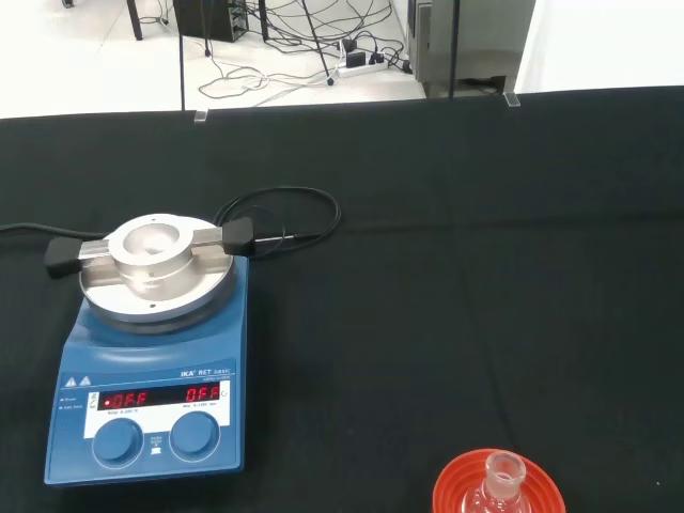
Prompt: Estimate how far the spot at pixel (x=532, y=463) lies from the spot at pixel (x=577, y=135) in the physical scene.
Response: Approx. 610 mm.

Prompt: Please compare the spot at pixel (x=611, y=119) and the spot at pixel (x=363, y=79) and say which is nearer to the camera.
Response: The spot at pixel (x=611, y=119).

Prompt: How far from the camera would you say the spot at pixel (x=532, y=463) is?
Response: Approx. 502 mm.

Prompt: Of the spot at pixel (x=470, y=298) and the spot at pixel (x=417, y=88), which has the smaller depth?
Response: The spot at pixel (x=470, y=298).

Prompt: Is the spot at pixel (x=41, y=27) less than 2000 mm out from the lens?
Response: No.

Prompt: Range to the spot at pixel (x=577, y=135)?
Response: Approx. 969 mm.

